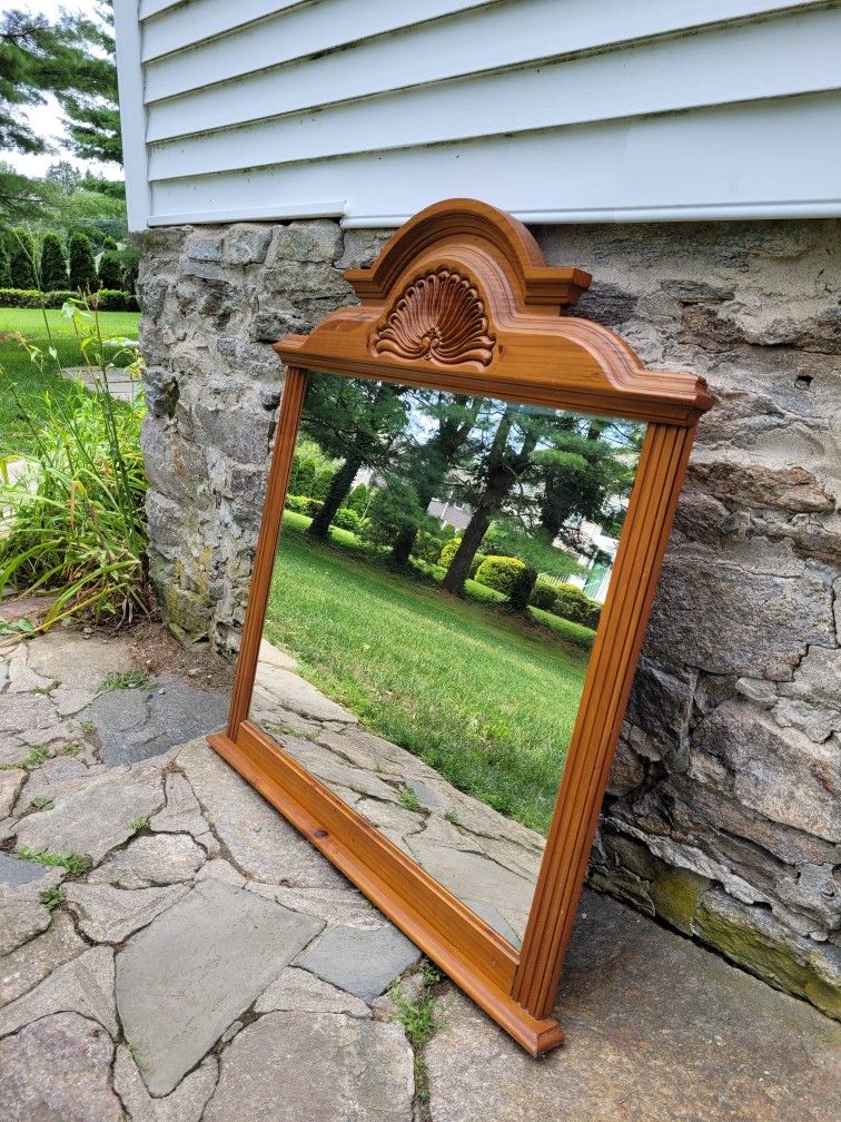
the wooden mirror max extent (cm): 123
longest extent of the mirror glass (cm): 82
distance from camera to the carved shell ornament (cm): 146
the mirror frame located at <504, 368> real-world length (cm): 120
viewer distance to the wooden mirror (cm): 146
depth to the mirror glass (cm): 150
